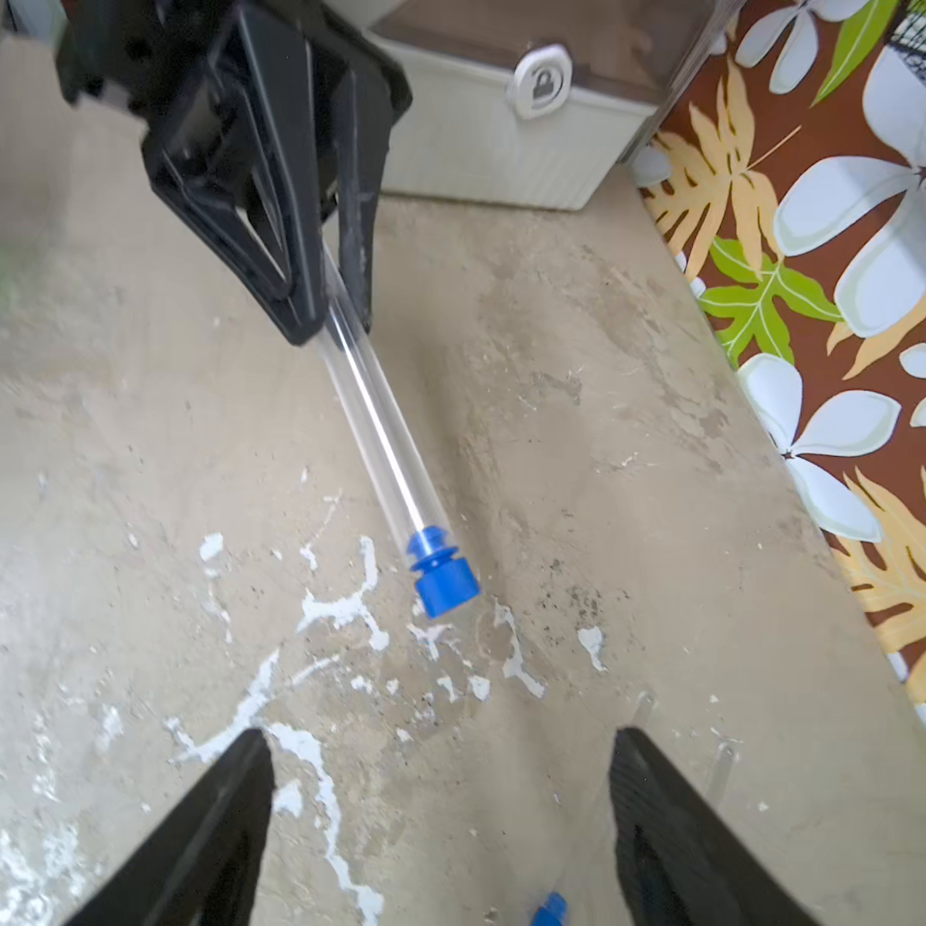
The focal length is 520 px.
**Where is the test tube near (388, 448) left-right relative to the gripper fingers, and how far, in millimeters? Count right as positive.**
-15

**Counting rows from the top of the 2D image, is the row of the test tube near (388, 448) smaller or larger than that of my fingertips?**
smaller

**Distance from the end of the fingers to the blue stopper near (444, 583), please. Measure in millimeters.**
41

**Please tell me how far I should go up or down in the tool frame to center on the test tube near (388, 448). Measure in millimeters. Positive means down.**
-27

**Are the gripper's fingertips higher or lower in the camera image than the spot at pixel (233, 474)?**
lower

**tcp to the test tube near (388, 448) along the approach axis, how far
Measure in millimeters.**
66

